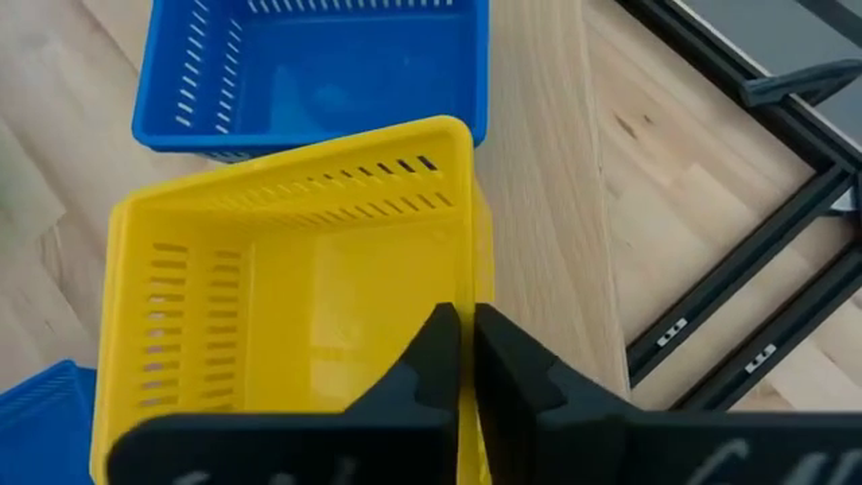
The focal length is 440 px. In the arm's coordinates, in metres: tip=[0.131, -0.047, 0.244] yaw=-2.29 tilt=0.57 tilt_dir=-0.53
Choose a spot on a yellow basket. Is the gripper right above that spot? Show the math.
Yellow basket: pixel (303, 248)
Spot straight below the gripper: (477, 329)
Error right in the image ≈ -0.072 m
Error up in the image ≈ 0.032 m
Image right, in the arm's axes = (cos(yaw), sin(yaw)) = (cos(-2.29), sin(-2.29)) = (-0.659, -0.752)
Image up, in the arm's axes = (-sin(yaw), cos(yaw)) = (0.752, -0.659)
Move = error right × image right + error up × image up = -0.072 × (-0.659, -0.752) + 0.032 × (0.752, -0.659) = (0.072, 0.033) m
Goal = tip + move = (0.131, -0.047) + (0.072, 0.033) = (0.203, -0.014) m
Distance to move = √(0.072² + 0.033²) = 0.079 m
Lined up (within 0.02 m)? 0.079 ≥ 0.02, so no
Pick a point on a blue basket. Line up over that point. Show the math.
Blue basket: pixel (276, 74)
Spot straight below the gripper: (477, 329)
Error right in the image ≈ -0.108 m
Error up in the image ≈ 0.139 m
Image right, in the arm's axes = (cos(yaw), sin(yaw)) = (cos(-2.29), sin(-2.29)) = (-0.659, -0.752)
Image up, in the arm's axes = (-sin(yaw), cos(yaw)) = (0.752, -0.659)
Move = error right × image right + error up × image up = -0.108 × (-0.659, -0.752) + 0.139 × (0.752, -0.659) = (0.176, -0.010) m
Goal = tip + move = (0.131, -0.047) + (0.176, -0.010) = (0.307, -0.057) m
Distance to move = √(0.176² + (-0.010)²) = 0.176 m
Lined up already (within 0.02 m)? 0.176 ≥ 0.02, so no
